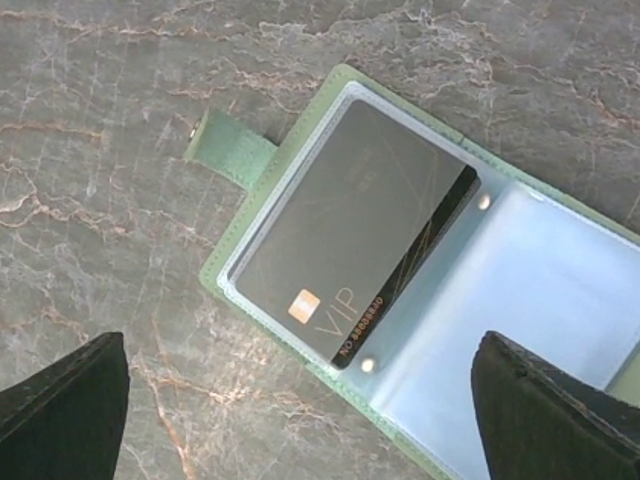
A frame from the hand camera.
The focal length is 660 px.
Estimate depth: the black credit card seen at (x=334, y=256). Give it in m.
From the viewpoint of this photo, the black credit card seen at (x=334, y=256) is 0.24 m away.
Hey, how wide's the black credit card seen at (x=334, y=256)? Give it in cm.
The black credit card seen at (x=334, y=256) is roughly 6 cm across.
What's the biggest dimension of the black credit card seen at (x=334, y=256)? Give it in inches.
The span of the black credit card seen at (x=334, y=256) along its longest direction is 3 in.
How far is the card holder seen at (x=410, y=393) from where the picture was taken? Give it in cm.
The card holder seen at (x=410, y=393) has a depth from the camera of 23 cm.
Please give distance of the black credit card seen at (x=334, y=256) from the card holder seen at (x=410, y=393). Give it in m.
Measured point to point, the black credit card seen at (x=334, y=256) and the card holder seen at (x=410, y=393) are 0.06 m apart.
